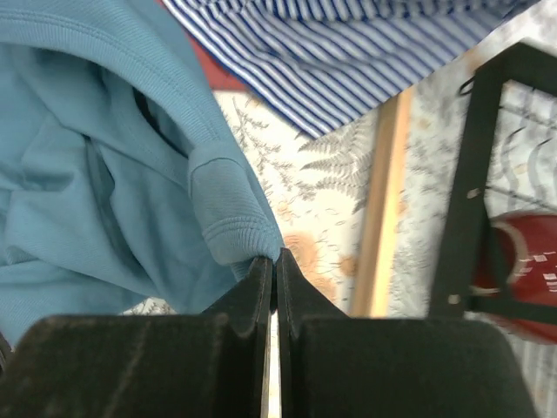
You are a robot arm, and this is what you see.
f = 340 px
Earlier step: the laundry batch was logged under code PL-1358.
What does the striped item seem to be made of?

It seems to be made of fabric.

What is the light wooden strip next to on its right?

It is next to a black frame with a red object behind it.

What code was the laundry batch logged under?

The laundry batch was logged under code PL-1358.

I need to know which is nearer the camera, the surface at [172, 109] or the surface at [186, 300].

surface at [172, 109]

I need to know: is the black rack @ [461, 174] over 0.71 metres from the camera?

No.

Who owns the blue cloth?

Can't tell from the photo.

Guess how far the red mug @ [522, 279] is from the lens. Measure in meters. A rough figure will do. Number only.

0.26

